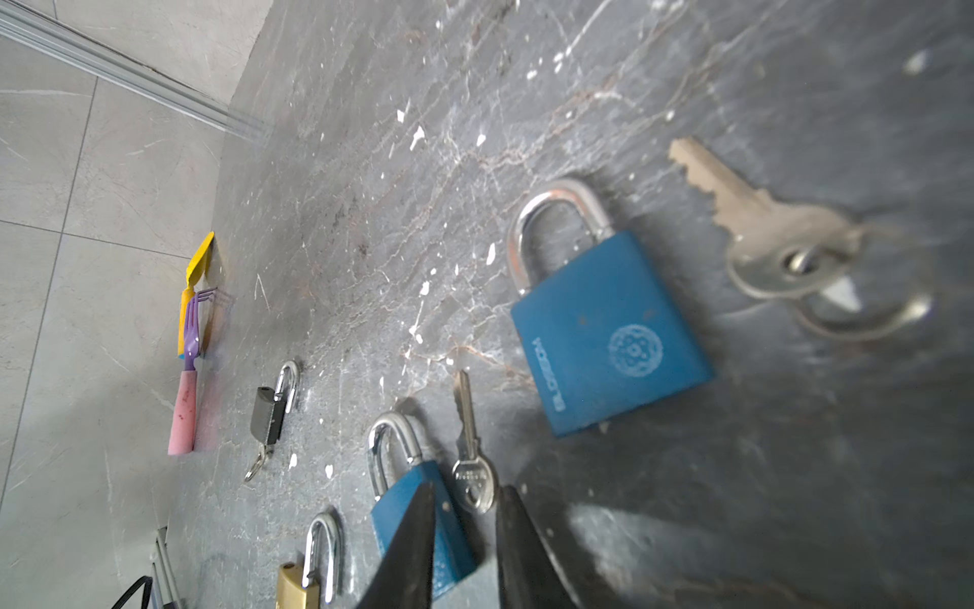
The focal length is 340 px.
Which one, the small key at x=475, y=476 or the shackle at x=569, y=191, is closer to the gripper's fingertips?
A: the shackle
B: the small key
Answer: B
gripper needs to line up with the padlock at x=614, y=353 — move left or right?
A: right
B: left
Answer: A
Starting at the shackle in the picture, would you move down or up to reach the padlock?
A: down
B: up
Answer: A
